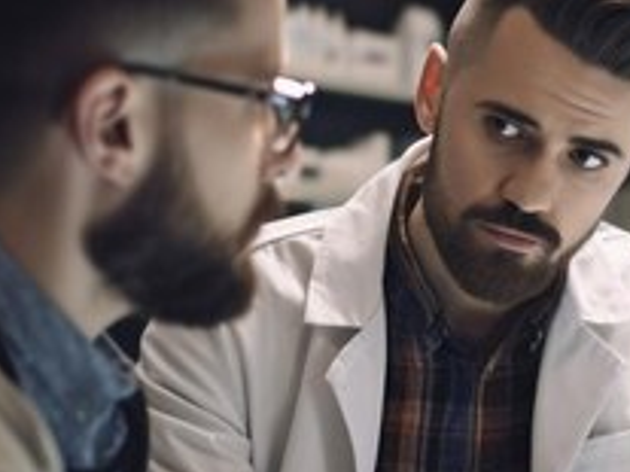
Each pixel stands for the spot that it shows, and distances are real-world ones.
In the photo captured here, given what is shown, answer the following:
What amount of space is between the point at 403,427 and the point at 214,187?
0.91m

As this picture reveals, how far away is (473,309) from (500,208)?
17 cm

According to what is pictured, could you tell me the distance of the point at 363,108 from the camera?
214 inches

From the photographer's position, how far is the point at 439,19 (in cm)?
569

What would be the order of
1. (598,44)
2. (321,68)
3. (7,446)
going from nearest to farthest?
(7,446), (598,44), (321,68)

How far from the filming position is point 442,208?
2029 millimetres

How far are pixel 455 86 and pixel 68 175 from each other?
3.17 ft

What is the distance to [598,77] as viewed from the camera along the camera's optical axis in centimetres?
195

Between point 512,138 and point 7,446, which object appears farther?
point 512,138

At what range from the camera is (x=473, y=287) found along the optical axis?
2.02m

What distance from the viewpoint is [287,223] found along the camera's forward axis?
2.16 metres

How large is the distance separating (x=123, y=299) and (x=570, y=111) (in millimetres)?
874

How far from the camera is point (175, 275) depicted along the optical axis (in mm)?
1171

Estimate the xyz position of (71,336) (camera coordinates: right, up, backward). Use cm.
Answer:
(-15, -6, -116)

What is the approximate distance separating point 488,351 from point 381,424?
164mm

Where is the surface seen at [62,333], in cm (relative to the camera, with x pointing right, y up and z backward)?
(-15, -6, -115)

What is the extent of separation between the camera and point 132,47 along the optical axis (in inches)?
44.0

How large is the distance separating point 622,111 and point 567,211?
12 cm

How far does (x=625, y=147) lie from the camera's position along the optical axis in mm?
1995

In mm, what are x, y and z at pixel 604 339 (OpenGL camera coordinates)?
(333, -119, -2105)

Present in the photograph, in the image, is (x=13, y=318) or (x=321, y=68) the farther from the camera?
(x=321, y=68)

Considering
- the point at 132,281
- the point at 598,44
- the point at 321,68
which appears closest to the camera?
the point at 132,281

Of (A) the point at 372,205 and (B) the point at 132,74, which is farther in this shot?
(A) the point at 372,205
